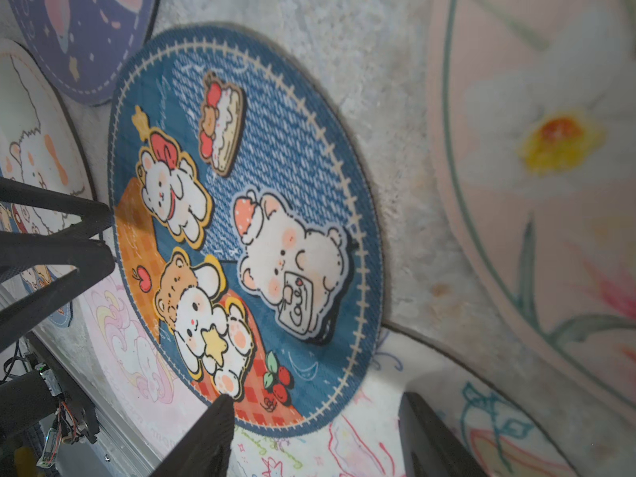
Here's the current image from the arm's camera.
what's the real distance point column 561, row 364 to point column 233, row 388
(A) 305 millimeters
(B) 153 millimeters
(B) 153 millimeters
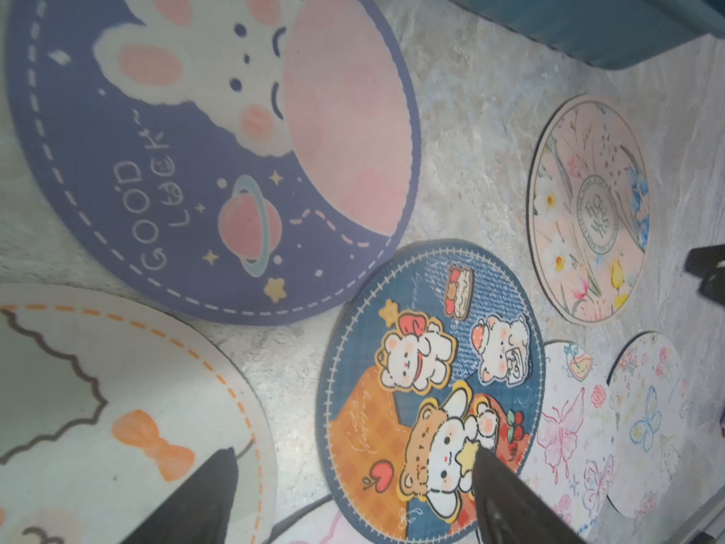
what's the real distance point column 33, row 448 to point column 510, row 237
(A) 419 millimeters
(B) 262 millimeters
(B) 262 millimeters
